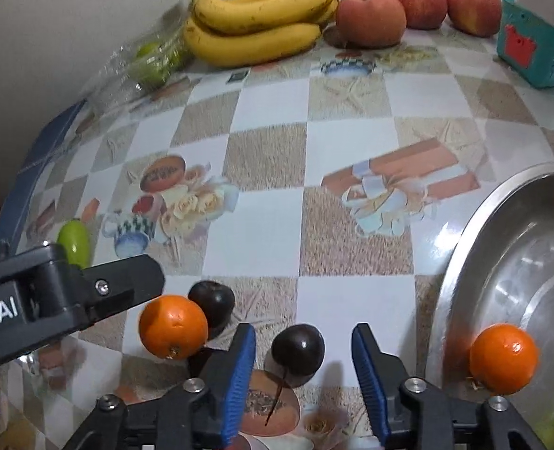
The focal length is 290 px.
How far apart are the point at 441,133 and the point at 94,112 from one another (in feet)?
1.624

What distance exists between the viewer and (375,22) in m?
0.210

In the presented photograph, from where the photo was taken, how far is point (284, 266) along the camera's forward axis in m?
0.168

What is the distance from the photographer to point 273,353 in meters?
0.134

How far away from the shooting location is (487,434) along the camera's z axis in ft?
0.148

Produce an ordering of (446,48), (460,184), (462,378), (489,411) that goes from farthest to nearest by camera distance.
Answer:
(446,48) → (460,184) → (462,378) → (489,411)

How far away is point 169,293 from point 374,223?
14.2cm

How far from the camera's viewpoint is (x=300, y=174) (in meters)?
0.194

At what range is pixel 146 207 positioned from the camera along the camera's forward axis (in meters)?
0.231

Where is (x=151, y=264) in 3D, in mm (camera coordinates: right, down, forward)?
(-52, 15, 110)

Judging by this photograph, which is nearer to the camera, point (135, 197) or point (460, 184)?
point (460, 184)

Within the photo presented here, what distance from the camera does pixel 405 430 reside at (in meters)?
0.056

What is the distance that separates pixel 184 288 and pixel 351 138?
0.156 meters

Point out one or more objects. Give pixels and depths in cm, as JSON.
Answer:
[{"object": "steel basin", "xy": [481, 264], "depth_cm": 11.6}, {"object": "bench", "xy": [349, 273], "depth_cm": 15.4}, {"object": "stemmed dark fruit", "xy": [297, 355], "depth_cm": 12.7}]

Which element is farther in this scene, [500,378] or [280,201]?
[280,201]

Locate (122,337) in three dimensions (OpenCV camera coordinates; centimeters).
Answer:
(-11.9, 8.0, 18.3)

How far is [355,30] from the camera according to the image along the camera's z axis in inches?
8.87

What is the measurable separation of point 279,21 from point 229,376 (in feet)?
0.995
